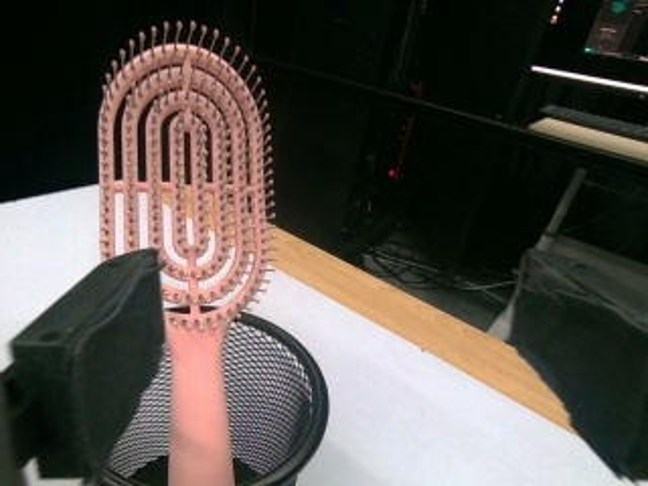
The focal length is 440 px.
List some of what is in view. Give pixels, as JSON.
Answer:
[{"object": "hairbrush", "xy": [185, 207]}, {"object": "mesh cup", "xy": [276, 399]}]

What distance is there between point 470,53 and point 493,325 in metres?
0.945

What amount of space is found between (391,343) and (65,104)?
94.9 centimetres

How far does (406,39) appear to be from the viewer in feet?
5.039

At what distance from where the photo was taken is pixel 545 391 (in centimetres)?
36.5

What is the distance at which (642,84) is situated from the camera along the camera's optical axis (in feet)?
4.124

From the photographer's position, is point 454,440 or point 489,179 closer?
point 454,440

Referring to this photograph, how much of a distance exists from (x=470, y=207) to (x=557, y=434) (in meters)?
1.343

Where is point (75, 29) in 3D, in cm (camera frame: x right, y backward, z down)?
(-52.7, -89.8, -45.4)

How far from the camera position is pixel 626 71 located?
1.266 m

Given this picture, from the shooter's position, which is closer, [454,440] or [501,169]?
[454,440]

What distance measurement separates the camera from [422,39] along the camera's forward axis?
1.648 m

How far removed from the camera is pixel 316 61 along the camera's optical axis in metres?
1.545

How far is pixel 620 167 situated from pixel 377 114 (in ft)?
2.832

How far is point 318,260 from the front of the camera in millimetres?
485

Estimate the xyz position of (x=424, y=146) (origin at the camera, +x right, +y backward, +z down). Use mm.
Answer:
(411, -1840, -397)

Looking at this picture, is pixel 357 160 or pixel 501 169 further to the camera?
pixel 501 169

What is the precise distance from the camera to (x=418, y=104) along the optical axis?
1.026 metres
